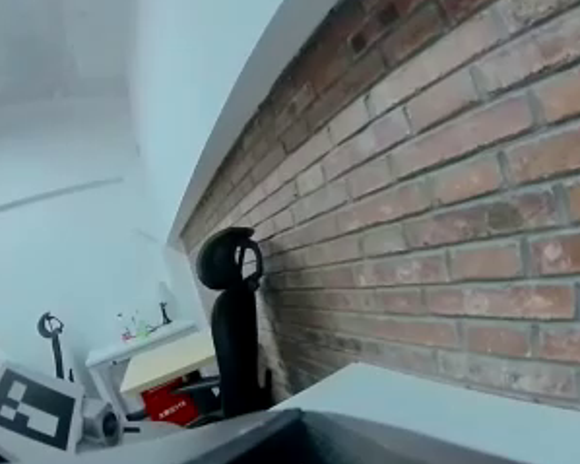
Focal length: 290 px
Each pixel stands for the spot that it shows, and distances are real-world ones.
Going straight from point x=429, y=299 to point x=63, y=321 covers 245 centimeters.
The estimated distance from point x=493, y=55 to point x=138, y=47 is 203 centimeters.
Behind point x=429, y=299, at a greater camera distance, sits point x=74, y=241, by 160 centimeters.
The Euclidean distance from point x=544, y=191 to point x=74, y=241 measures 265 centimeters.
